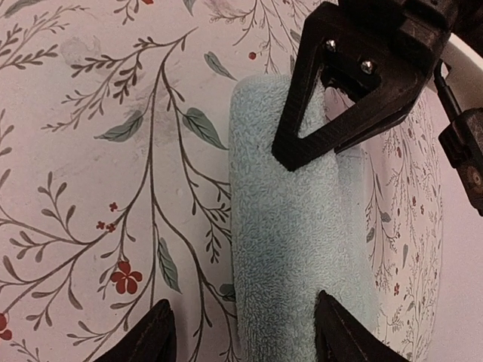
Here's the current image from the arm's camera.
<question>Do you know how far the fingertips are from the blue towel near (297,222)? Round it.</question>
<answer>about 4 cm</answer>
